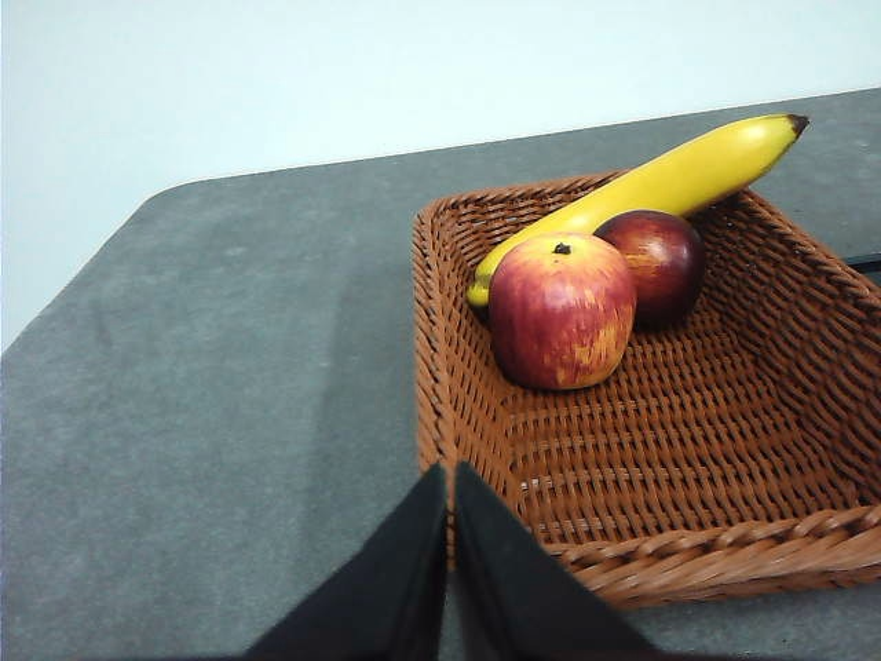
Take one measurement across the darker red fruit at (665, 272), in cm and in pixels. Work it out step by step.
Physical span ≈ 5.7 cm
Edges: (637, 211), (684, 311)
Apparent span = √((684 - 637)² + (311 - 211)²) = 110 px
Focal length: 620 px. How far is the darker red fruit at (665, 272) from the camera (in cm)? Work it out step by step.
Distance = focal length · physical span / apparent span = 620 · 5.7 / 110 = 32.1 cm
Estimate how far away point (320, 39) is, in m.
0.627
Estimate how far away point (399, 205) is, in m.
0.574
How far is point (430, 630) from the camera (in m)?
0.100
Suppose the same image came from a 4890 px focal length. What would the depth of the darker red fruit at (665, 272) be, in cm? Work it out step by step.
Distance = focal length · physical span / apparent span = 4890 · 5.7 / 110 = 253.4 cm
